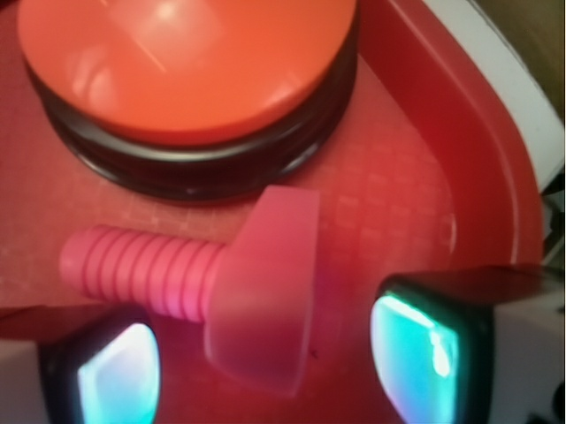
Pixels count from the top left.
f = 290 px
In the depth comparison of the orange button located at 187,63 and the red tray located at 424,177, the closer one is the orange button.
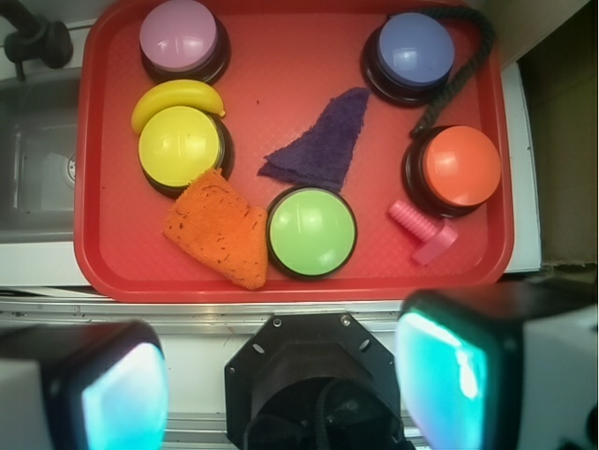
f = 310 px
In the depth comparison of pixel 335,359 and pixel 569,272, the closer one is pixel 335,359.
